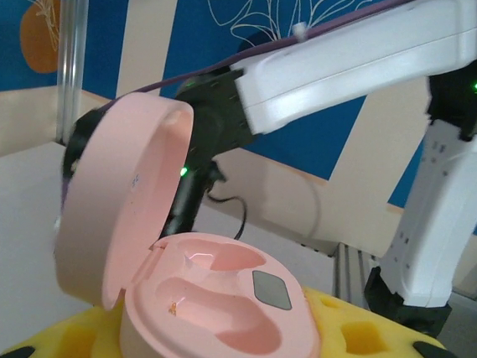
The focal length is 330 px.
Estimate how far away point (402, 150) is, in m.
0.630
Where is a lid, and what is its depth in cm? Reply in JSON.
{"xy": [125, 182], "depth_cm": 5.4}
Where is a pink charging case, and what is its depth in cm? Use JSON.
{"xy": [218, 316], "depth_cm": 6.9}
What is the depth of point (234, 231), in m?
0.664
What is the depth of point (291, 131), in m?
0.688
